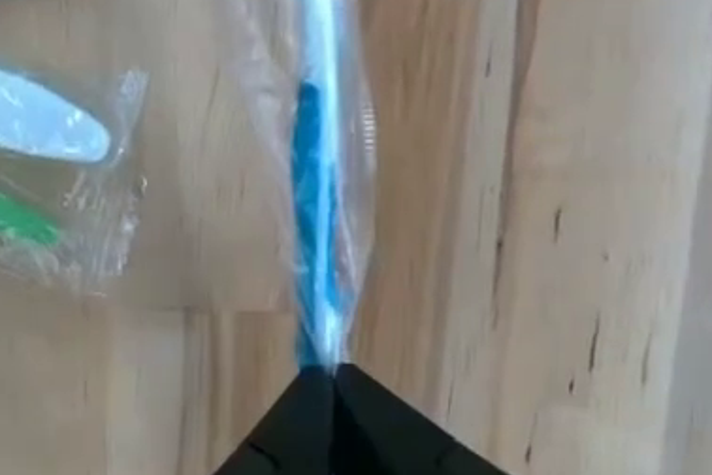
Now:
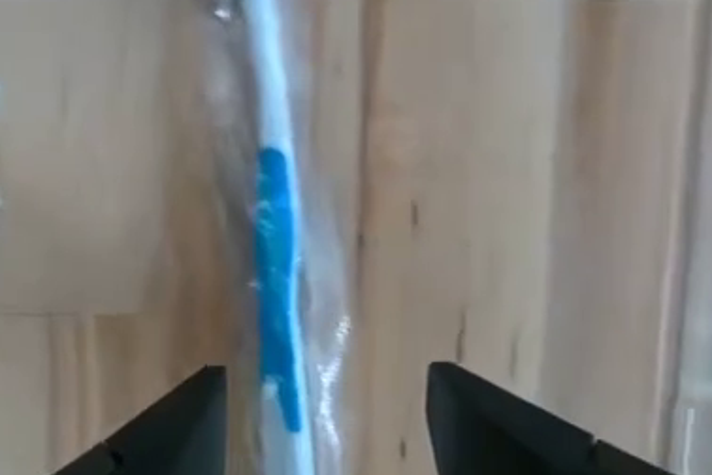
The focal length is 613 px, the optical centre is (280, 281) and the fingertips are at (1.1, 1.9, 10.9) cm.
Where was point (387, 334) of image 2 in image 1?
[522, 338]
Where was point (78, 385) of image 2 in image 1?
[211, 383]
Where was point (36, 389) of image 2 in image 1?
[169, 385]
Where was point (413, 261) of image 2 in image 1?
[552, 266]
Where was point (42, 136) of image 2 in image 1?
[191, 130]
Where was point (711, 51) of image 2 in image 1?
out of view
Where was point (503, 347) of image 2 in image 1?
[636, 355]
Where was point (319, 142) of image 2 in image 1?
[466, 144]
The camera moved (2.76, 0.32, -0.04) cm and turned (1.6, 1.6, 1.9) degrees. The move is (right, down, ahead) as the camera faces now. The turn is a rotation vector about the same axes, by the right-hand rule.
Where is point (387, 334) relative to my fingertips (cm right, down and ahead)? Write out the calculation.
Same point in image 1: (522, 338)
Lens distortion: small
With the camera's turn undone = (522, 338) rotated by (-1.6, -1.6, -1.9) degrees = (505, 347)
Parallax in x = 505 - 387 = 118 px
Pixels from centre = 505 - 280 = 225 px
Depth = (focal length × move right - pixels from centre × move ahead) / parallax = (613 × 2.76 - 225 × (-0.04)) / 118 = (1691.88 - (-9)) / 118 = 1700.88 / 118 = 14.4 cm
Right of the camera = (x - centre x) × depth / focal length = (387 - 280) × 14.4 / 613 = 2.5 cm
Down from the camera = (y - centre y) × depth / focal length = (334 - 281) × 14.4 / 613 = 1.2 cm
Offset = (right, down, depth) - fingertips = (2.5, 1.2, 14.4) - (1.1, 1.9, 10.9) = (1.4, -0.7, 3.5) cm
Would closing now pinch that exact spot? no
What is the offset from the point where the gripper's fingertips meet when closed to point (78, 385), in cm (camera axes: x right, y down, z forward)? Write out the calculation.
Same point in image 1: (211, 383)
Lens distortion: small
With the camera's turn undone = (211, 383) rotated by (-1.6, -1.6, -1.9) degrees = (197, 404)
Parallax in x = 197 - 78 = 119 px
Pixels from centre = 197 - 280 = -83 px
Depth = (focal length × move right - pixels from centre × move ahead) / parallax = (613 × 2.76 - (-83) × (-0.04)) / 119 = (1691.88 - 3.32) / 119 = 1688.56 / 119 = 14.2 cm
Right of the camera = (x - centre x) × depth / focal length = (78 - 280) × 14.2 / 613 = -4.7 cm
Down from the camera = (y - centre y) × depth / focal length = (385 - 281) × 14.2 / 613 = 2.4 cm
Offset = (right, down, depth) - fingertips = (-4.7, 2.4, 14.2) - (1.1, 1.9, 10.9) = (-5.8, 0.5, 3.3) cm
Would closing now pinch that exact spot? no
